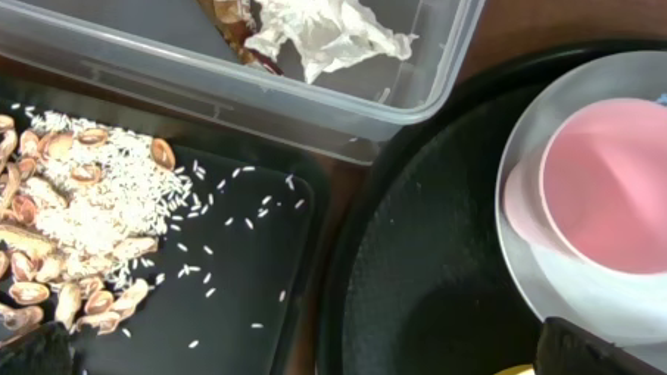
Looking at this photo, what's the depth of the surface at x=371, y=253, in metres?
0.293 meters.
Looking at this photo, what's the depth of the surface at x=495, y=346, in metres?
0.288 meters.
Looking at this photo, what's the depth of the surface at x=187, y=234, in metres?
0.294 meters.
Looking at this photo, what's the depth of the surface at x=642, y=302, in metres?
0.290 meters.
